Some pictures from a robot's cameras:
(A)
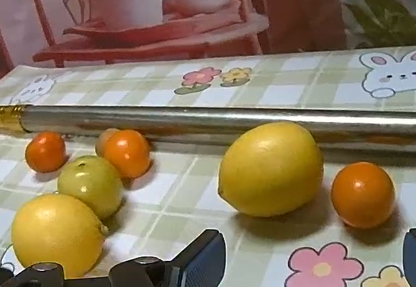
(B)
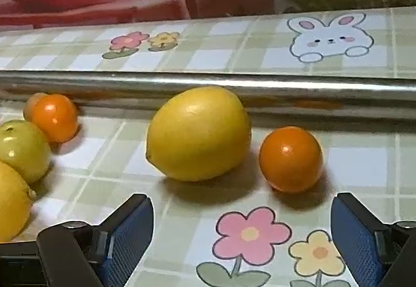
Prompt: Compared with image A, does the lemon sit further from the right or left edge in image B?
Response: Right.

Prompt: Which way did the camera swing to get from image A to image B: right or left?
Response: Right.

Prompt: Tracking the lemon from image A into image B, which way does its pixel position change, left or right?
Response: Left.

